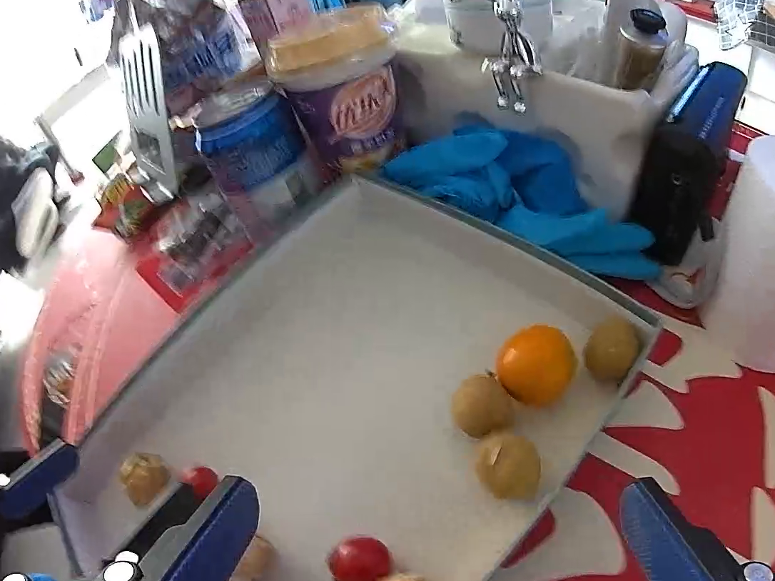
the brown round fruit at [507, 465] grip opening (inches):
1.0
required jaw opening for the orange at [534, 359] (inches):
1.4
estimated depth of the orange at [534, 359] (inches):
7.1
range the orange at [534, 359] to the brown round fruit at [507, 465] (inches):
1.8
